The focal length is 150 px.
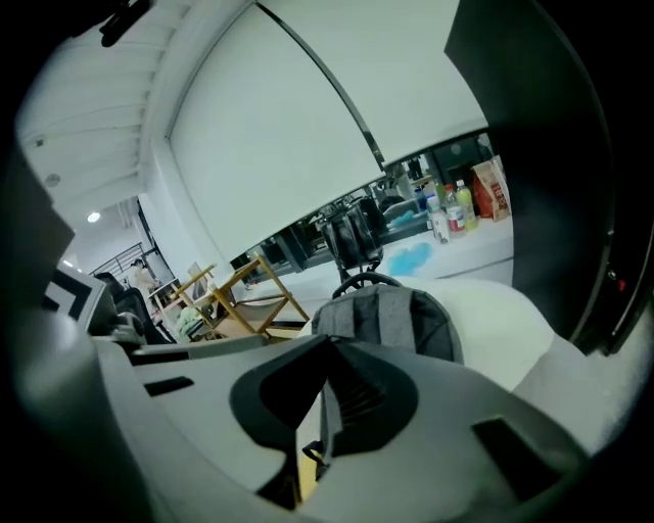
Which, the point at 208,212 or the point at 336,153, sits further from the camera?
the point at 208,212

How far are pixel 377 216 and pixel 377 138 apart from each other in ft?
1.799

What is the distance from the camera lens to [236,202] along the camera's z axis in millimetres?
1051

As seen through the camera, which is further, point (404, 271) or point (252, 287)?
point (252, 287)

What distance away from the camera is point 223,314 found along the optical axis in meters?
1.018

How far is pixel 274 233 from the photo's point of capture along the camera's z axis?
1.042 meters

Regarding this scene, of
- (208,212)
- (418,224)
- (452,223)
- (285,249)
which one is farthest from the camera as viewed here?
(208,212)

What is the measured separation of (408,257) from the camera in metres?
0.602

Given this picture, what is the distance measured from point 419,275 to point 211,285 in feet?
2.439

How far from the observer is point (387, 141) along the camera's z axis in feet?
1.784

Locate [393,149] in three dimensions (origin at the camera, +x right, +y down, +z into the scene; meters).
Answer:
(0.282, -0.473, 0.551)

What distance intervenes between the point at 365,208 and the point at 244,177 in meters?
0.864

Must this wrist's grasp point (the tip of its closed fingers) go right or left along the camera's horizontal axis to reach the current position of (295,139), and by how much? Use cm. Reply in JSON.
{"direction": "left", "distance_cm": 16.2}

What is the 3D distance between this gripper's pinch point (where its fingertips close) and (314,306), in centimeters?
89.0

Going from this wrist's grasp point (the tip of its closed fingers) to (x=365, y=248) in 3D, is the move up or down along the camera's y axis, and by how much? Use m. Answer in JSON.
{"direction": "up", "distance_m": 0.104}

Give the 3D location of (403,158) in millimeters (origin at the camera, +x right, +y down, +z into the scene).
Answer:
(329, -443, 568)

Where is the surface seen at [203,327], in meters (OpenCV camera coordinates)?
(-1.184, 0.648, 1.164)

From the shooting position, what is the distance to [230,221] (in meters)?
1.179

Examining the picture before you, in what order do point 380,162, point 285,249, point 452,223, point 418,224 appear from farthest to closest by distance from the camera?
point 285,249
point 418,224
point 380,162
point 452,223

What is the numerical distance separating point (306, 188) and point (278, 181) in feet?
0.643

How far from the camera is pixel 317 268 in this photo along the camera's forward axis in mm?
1083

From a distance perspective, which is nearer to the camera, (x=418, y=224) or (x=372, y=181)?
(x=372, y=181)

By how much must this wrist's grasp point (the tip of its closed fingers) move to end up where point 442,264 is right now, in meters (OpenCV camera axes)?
(0.441, -0.036, 0.398)

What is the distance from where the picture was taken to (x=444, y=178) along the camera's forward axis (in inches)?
34.84

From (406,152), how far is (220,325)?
1.413 meters

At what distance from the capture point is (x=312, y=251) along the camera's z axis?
1.304 m

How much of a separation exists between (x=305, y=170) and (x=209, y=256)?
1368 mm
